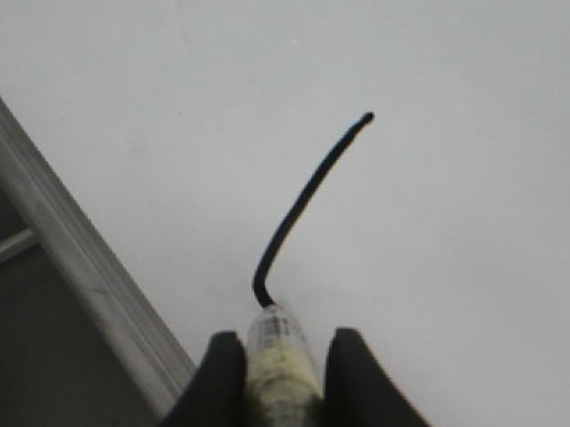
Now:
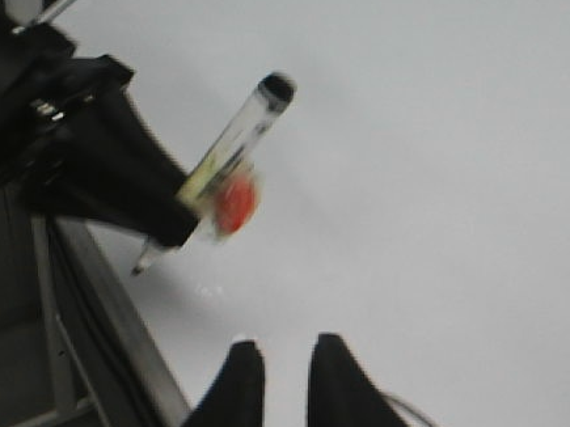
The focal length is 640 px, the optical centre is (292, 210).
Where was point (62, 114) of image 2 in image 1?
moved
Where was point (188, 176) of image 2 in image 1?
moved
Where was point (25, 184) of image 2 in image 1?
moved
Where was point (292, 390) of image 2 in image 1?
[222, 101]
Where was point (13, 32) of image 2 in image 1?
moved
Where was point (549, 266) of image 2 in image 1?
out of view
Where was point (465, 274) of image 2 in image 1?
out of view
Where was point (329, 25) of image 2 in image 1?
out of view
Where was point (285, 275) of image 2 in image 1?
out of view
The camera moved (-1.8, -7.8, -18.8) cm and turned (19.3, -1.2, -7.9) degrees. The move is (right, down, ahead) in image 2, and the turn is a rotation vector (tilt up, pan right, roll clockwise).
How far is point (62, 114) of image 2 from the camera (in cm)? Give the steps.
In image 1: it moved, so can't triangulate
Depth by eye ≈ 26.0 cm
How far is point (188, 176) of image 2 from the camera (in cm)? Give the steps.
In image 1: it moved, so can't triangulate
Depth by eye ≈ 28.6 cm
